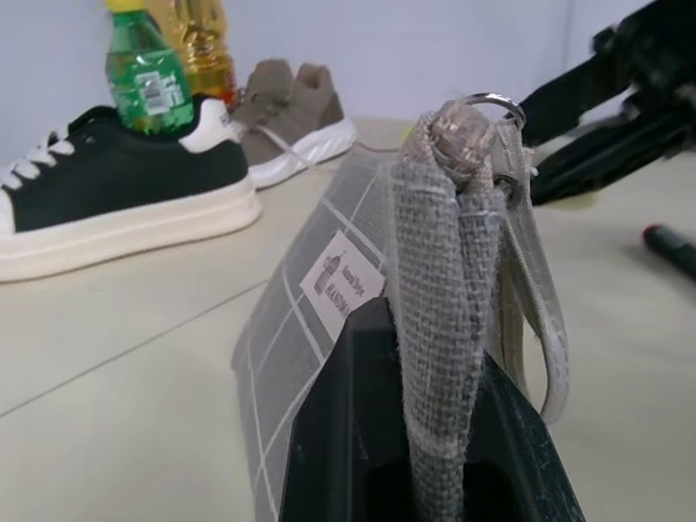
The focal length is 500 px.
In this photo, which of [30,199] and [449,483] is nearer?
[449,483]

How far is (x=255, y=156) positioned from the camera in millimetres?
521

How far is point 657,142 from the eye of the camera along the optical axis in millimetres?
215

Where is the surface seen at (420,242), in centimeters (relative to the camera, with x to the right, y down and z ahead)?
(0.9, -0.2, 6.2)

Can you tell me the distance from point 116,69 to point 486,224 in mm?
394

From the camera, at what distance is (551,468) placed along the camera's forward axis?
5.5 cm

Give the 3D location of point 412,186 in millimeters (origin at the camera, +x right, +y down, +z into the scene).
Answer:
(8, -9, 63)

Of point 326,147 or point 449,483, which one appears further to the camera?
point 326,147

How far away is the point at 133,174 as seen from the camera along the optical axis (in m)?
0.378

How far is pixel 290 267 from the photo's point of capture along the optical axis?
0.592 ft

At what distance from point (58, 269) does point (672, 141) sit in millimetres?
392

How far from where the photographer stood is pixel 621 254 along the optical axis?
1.132 ft

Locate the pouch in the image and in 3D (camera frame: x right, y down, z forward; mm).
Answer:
(328,297), at (-6, 11, 151)

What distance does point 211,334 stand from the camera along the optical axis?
0.287 meters

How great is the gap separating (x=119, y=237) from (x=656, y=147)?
0.354 metres

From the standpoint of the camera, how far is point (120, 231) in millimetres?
381

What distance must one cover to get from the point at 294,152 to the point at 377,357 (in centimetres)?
49.8

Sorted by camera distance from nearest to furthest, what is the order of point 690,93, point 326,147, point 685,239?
point 690,93 → point 685,239 → point 326,147
